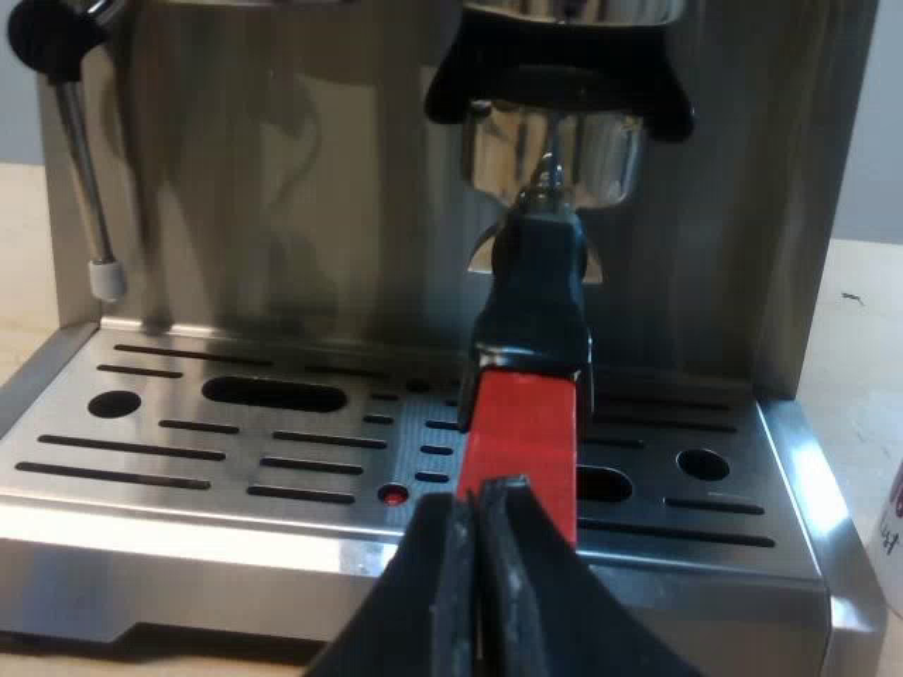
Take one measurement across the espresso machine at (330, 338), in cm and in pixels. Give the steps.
True size: about 31.8 cm
Edge pixels: (50, 338), (806, 338)
Apparent size = 806 - 50 = 756 px
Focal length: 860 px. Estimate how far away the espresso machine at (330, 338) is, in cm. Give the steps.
Distance = focal length * true size / apparent size = 860 * 31.8 / 756 = 36.2 cm
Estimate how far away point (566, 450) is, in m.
0.152
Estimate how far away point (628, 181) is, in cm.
26.9
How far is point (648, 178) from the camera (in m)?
0.330
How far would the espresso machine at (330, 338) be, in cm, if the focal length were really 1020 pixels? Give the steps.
Distance = focal length * true size / apparent size = 1020 * 31.8 / 756 = 42.9 cm
